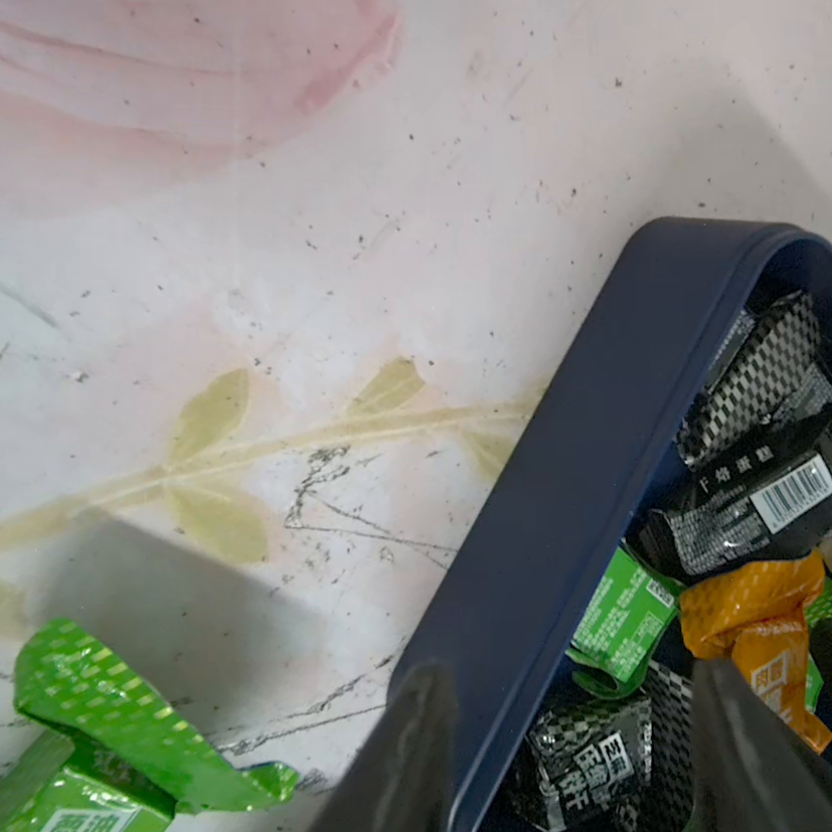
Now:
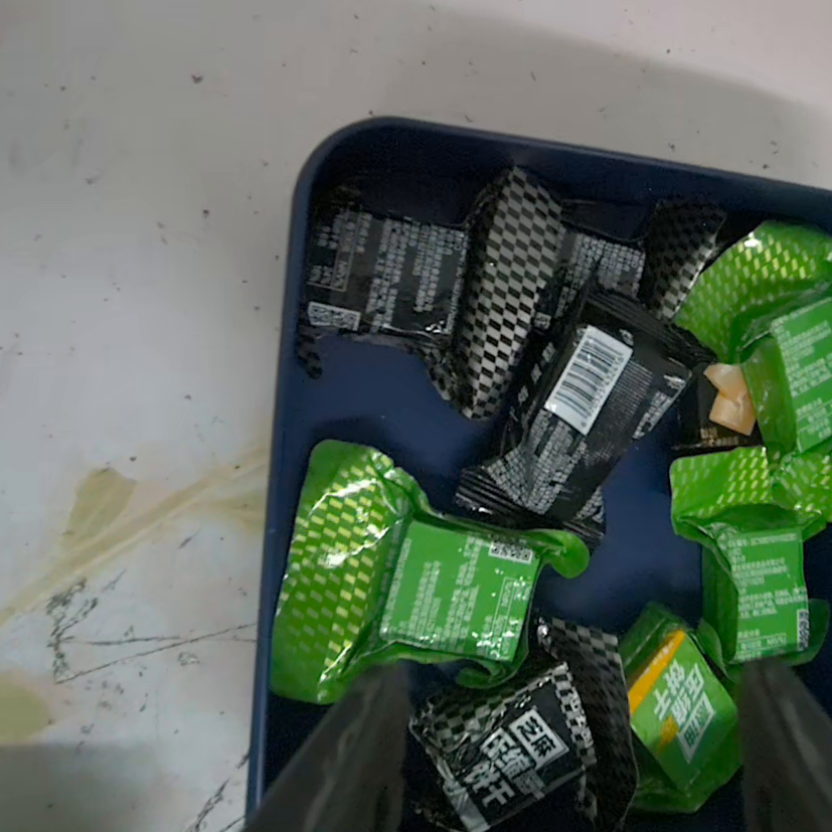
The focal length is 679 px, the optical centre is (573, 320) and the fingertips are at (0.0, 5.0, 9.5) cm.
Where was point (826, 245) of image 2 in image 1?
out of view
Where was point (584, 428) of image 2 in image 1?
[773, 528]
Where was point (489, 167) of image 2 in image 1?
[792, 283]
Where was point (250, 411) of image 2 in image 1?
[527, 370]
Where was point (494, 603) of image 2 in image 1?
[634, 629]
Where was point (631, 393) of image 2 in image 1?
[818, 516]
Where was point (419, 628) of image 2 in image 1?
[579, 628]
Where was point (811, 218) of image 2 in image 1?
out of view
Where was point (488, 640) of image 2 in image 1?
[618, 659]
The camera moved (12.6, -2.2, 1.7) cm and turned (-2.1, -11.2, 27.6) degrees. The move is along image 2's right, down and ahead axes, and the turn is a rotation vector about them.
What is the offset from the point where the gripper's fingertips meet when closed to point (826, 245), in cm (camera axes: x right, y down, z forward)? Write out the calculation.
In image 1: out of view, so can't triangulate
Depth by eye: about 23.2 cm
Right of the camera: about 8.7 cm
Down from the camera: about -2.4 cm
From the fingertips = (right, down, depth) - fingertips = (8.7, -2.4, 23.2) - (0.0, 5.0, 9.5) = (8.7, -7.4, 13.7) cm
Between the fingers? no
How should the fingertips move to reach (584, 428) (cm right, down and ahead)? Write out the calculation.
In image 1: (773, 528)
Lens distortion: small
Corrected for the turn = (773, 528) rotated by (2.1, 11.2, -27.6) degrees = (998, 361)
Disparity in x = 998 - 584 = 414 px
Pixels from centre = 998 - 573 = 425 px
Depth = (focal length * move right - pixels from centre * move ahead) / disparity = (679 * 12.6 - 425 * 1.7) / 414 = (8555.4 - 722.5) / 414 = 7832.9 / 414 = 18.9 cm
Right of the camera: about 0.3 cm
Down from the camera: about 2.8 cm
From the fingertips = (right, down, depth) - fingertips = (0.3, 2.8, 18.9) - (0.0, 5.0, 9.5) = (0.3, -2.2, 9.4) cm
Between the fingers? no
